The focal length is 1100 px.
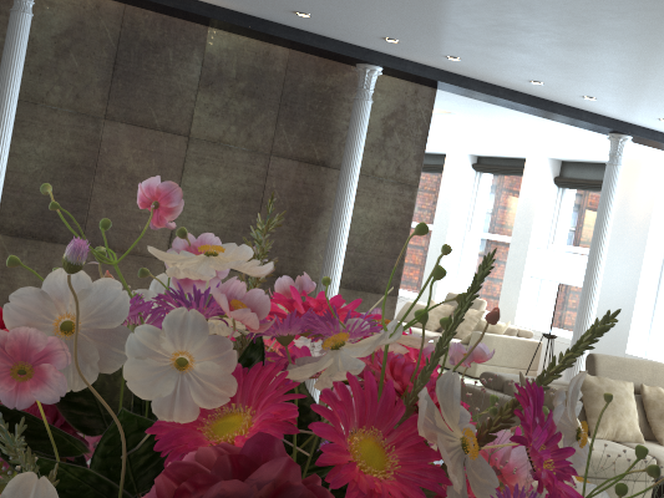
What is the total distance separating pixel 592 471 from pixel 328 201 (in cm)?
343

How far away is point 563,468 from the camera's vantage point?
581mm

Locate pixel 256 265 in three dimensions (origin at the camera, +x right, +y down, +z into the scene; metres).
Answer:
(-0.04, 0.01, 0.59)

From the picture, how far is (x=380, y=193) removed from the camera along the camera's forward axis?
9.80m

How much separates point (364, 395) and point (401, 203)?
9.46m

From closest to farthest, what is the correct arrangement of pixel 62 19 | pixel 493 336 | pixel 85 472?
pixel 85 472
pixel 62 19
pixel 493 336

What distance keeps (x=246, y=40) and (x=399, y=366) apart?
28.2ft

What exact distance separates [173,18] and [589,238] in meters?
7.88

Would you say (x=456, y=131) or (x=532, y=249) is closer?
(x=456, y=131)

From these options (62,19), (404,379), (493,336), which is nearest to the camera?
(404,379)

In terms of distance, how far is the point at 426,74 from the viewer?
939 centimetres

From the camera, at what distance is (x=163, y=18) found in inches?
338

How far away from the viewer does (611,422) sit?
306 inches

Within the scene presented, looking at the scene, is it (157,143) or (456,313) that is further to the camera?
(157,143)

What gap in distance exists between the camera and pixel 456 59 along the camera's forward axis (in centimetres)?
880

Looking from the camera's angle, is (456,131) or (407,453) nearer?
(407,453)

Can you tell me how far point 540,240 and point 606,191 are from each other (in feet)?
14.7

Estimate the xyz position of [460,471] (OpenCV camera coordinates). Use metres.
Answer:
(0.06, 0.10, 0.50)

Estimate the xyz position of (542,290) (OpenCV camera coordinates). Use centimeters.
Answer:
(288, 57, 1532)

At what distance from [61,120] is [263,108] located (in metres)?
1.72

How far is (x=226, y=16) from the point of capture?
8.39 metres

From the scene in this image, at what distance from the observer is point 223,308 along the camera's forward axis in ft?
1.74

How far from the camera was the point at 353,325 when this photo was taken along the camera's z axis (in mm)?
568
